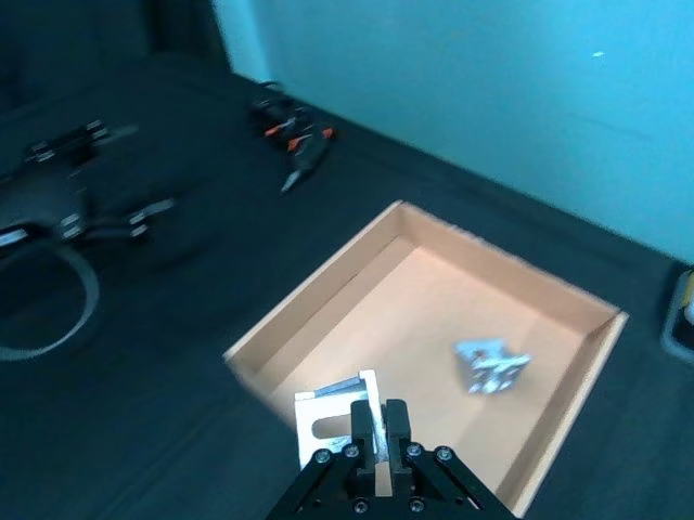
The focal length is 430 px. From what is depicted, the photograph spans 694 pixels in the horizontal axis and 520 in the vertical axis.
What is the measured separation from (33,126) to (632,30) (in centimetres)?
78.5

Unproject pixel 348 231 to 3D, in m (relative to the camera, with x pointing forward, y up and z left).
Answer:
(0.423, 0.030, -0.002)

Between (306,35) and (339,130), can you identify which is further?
(306,35)

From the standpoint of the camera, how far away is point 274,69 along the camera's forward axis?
3.415 ft

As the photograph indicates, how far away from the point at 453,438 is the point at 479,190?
26.6 cm

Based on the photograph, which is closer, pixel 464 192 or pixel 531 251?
pixel 531 251

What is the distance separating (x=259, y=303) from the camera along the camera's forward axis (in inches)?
14.54

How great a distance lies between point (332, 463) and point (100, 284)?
0.343m

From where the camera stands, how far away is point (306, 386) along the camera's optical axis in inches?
12.47

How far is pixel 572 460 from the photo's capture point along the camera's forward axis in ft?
0.910

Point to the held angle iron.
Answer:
(337, 416)

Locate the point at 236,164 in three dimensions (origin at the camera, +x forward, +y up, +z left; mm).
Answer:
(501, 114, 128)

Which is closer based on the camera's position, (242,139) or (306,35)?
(242,139)

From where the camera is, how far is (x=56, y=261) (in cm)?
40.8

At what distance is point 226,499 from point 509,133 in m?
0.682

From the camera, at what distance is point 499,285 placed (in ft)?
1.197

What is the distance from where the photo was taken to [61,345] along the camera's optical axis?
348 mm

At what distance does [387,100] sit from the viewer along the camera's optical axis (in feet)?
2.816
